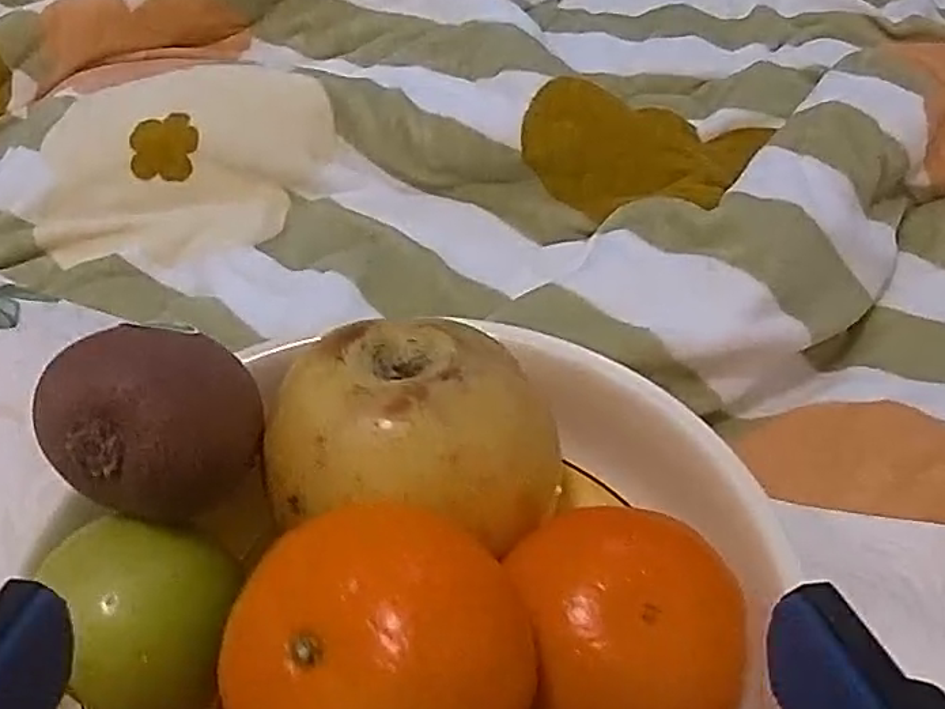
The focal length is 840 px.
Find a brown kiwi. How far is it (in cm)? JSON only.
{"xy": [150, 425], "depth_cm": 16.9}
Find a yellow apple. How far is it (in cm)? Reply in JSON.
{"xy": [412, 430], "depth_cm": 17.4}
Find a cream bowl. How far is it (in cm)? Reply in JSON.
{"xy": [752, 543], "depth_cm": 18.0}
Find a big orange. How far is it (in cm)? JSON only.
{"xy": [377, 662], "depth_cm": 12.9}
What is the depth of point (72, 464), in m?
0.17
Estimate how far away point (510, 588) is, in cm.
14.7
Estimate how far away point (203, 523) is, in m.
0.19
